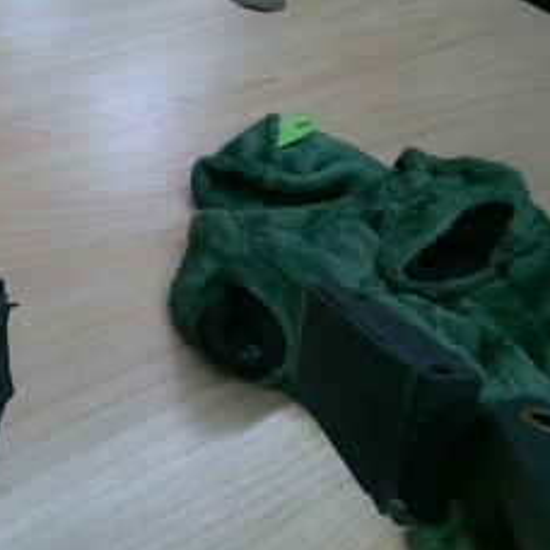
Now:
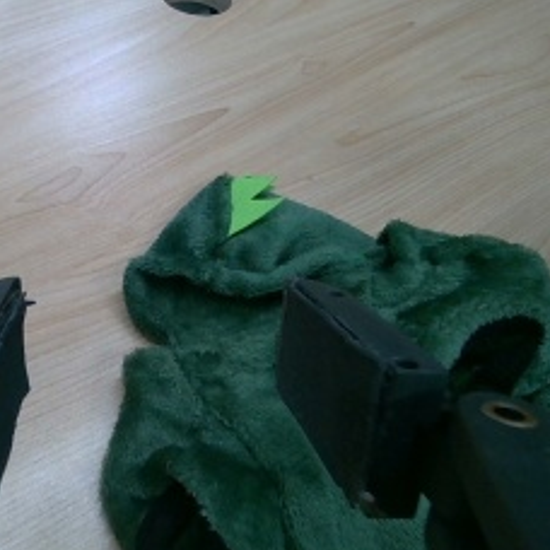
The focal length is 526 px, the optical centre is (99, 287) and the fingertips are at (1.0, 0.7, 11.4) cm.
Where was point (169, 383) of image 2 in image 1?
[226, 231]
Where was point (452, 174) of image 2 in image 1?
[462, 142]
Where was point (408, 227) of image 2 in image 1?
[419, 152]
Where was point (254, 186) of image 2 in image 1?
[297, 120]
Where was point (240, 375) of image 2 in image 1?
[279, 233]
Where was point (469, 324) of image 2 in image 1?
[458, 205]
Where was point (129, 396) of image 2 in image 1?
[193, 240]
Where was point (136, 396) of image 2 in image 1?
[199, 238]
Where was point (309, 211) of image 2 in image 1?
[341, 142]
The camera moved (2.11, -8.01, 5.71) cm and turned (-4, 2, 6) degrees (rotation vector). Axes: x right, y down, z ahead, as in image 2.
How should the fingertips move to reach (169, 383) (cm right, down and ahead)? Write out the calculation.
Same point in image 1: (226, 231)
Lens distortion: small
Corrected for the turn = (226, 231) rotated by (4, -2, -6) degrees = (200, 182)
Disparity in y = 182 - 383 = -201 px
Pixels from centre = 182 - 287 = -105 px
Depth = (focal length × move down - pixels from centre × move ahead) / disparity = (526 × (-8.01) - (-105) × 5.71) / (-201) = (-4213.26 - (-599.55)) / (-201) = -3613.71 / (-201) = 18.0 cm
Right of the camera = (x - centre x) × depth / focal length = (169 - 99) × 18.0 / 526 = 2.4 cm
Down from the camera = (y - centre y) × depth / focal length = (383 - 287) × 18.0 / 526 = 3.3 cm
Offset = (right, down, depth) - fingertips = (2.4, 3.3, 18.0) - (1.0, 0.7, 11.4) = (1.4, 2.6, 6.6) cm
Between the fingers? no
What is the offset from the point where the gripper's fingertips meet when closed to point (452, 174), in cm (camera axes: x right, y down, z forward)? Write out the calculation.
Same point in image 1: (462, 142)
Lens distortion: small
Corrected for the turn = (462, 142) rotated by (4, -2, -6) degrees = (425, 69)
Disparity in y = 69 - 174 = -105 px
Pixels from centre = 69 - 287 = -218 px
Depth = (focal length × move down - pixels from centre × move ahead) / disparity = (526 × (-8.01) - (-218) × 5.71) / (-105) = (-4213.26 - (-1244.78)) / (-105) = -2968.48 / (-105) = 28.3 cm
Right of the camera ≈ 19.2 cm
Down from the camera ≈ -6.1 cm
Offset = (right, down, depth) - fingertips = (19.2, -6.1, 28.3) - (1.0, 0.7, 11.4) = (18.2, -6.8, 16.9) cm
Between the fingers? no
